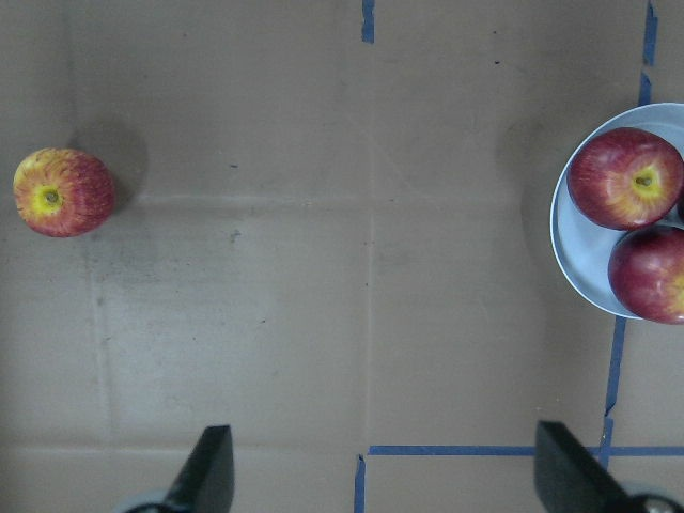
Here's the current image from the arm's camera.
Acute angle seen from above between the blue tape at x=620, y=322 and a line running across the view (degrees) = 89
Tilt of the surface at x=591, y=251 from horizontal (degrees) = 3
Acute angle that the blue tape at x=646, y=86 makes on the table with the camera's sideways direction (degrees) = 90
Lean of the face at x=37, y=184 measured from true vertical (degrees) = 79
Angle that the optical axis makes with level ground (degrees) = 80
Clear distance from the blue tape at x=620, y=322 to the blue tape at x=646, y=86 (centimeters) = 18.8
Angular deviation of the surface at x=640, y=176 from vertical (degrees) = 88
